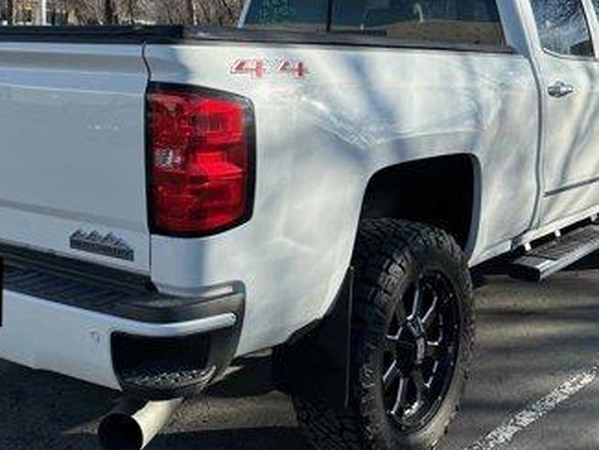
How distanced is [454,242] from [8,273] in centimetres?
165

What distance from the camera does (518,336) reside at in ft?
16.2

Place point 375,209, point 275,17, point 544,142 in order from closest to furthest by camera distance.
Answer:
point 375,209 < point 544,142 < point 275,17

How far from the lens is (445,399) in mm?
3544

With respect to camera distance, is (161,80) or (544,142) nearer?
(161,80)

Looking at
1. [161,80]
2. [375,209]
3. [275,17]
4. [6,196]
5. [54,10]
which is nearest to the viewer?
[161,80]

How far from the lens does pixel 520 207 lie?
4.06 meters

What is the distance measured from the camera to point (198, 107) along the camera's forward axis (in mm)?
2384

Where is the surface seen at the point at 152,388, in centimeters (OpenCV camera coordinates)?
(-41, 45, 246)

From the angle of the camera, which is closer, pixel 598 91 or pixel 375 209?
pixel 375 209

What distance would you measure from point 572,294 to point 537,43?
2.17 meters

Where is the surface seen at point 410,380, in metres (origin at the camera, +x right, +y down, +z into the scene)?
(0.43, 0.60, 3.43)

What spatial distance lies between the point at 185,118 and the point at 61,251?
0.67 meters

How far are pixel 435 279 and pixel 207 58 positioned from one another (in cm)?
143

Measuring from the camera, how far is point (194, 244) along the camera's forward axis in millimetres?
2439

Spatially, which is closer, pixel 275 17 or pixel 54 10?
pixel 275 17

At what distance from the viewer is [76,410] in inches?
154

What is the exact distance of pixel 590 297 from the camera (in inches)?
224

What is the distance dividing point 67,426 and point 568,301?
3.29 meters

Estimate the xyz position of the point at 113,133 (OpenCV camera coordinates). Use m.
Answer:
(-0.53, -0.26, 2.50)

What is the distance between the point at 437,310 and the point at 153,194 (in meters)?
1.47

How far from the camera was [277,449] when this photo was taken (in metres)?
3.61

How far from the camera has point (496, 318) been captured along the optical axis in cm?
525
